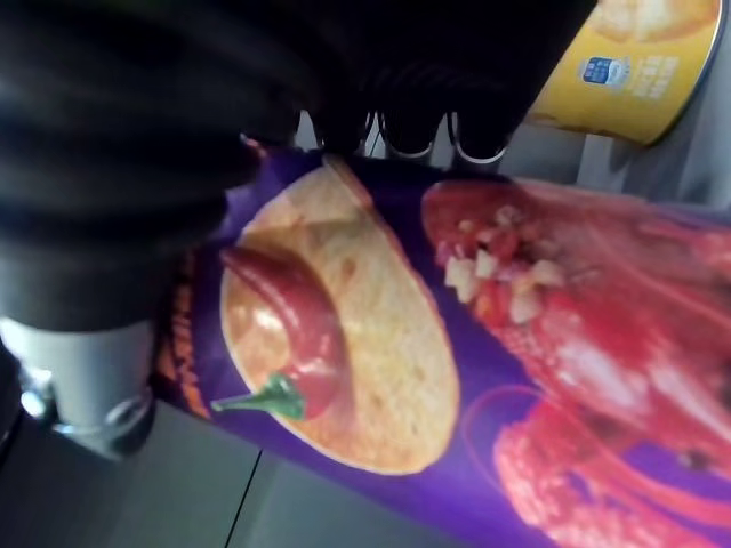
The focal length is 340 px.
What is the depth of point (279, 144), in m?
0.075
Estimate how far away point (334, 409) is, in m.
0.070
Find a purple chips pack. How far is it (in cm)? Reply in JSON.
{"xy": [480, 341], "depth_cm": 6.0}
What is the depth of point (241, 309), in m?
0.072
